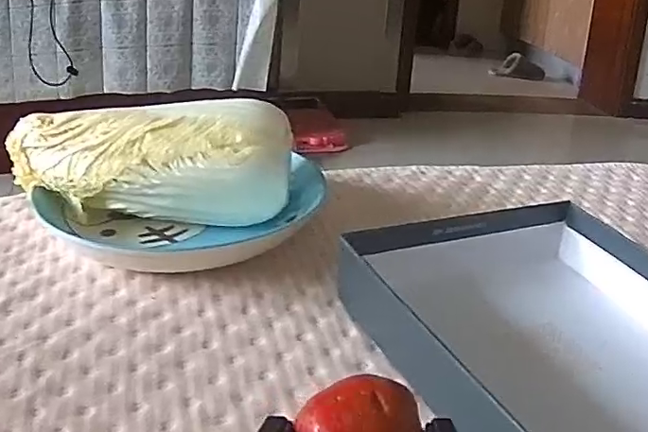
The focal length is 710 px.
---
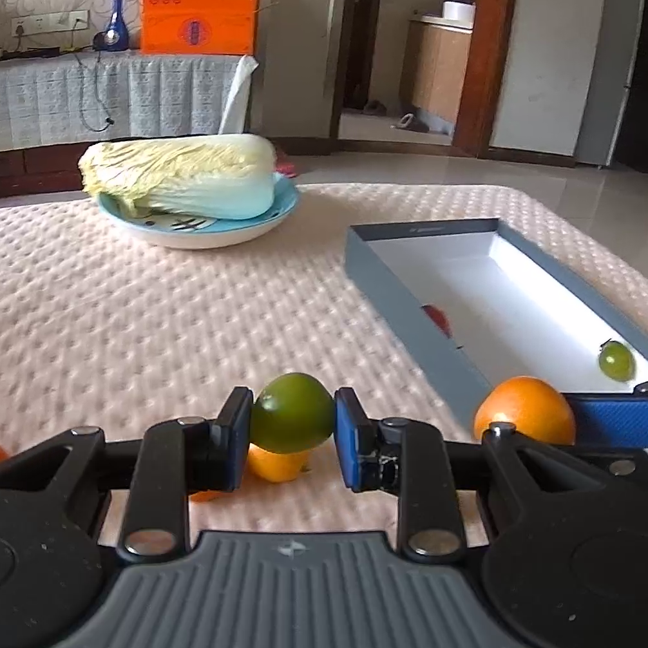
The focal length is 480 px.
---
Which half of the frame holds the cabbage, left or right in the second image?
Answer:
Left.
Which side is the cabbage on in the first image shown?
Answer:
Left.
